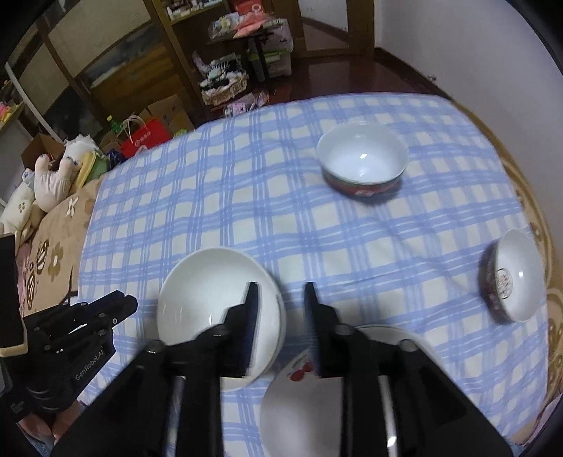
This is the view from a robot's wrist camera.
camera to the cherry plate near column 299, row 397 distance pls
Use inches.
6.5
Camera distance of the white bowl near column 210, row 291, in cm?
22.1
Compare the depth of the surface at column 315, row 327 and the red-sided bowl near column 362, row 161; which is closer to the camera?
surface at column 315, row 327
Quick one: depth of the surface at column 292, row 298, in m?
0.221
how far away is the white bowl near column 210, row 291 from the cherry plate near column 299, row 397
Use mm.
144
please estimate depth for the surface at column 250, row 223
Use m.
0.266
